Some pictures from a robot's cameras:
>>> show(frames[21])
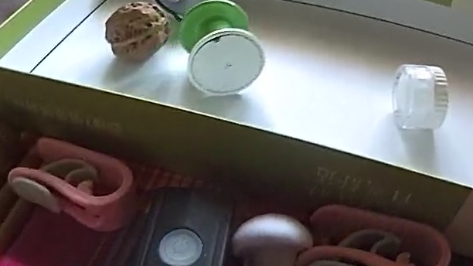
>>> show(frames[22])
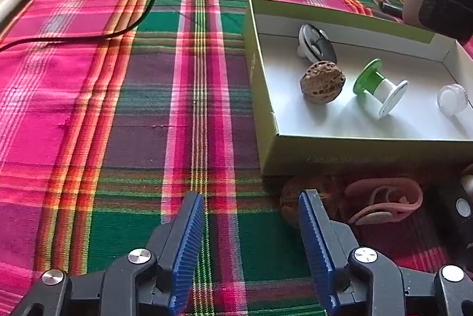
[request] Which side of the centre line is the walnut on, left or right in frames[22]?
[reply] Right.
